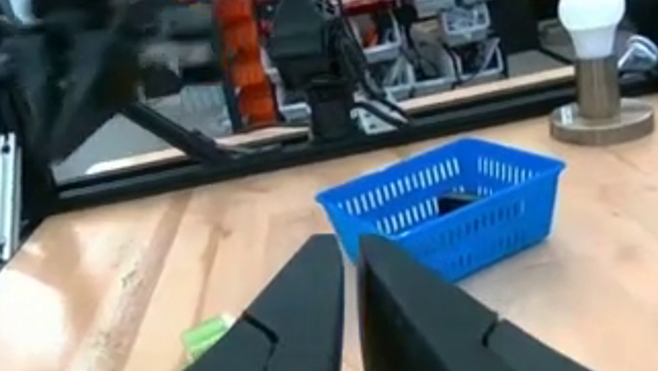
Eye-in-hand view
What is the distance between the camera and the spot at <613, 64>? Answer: 25.8 in
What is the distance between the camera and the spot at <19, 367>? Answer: 18.6 in
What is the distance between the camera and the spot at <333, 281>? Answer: 3.4 in
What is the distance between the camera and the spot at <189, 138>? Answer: 30.2 in
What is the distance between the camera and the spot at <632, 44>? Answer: 31.4 in
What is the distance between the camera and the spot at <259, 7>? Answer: 96.8 in
